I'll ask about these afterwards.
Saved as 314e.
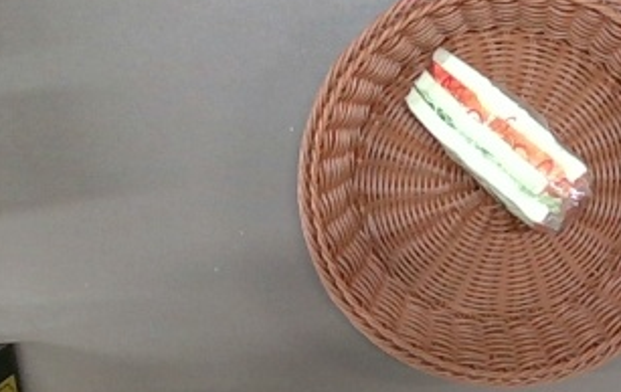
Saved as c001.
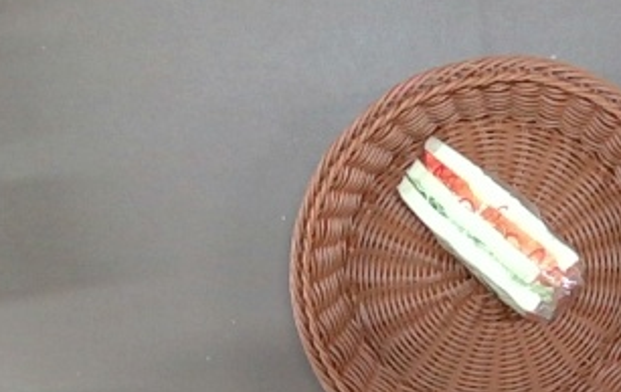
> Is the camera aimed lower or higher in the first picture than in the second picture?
Lower.
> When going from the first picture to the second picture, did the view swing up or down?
Up.
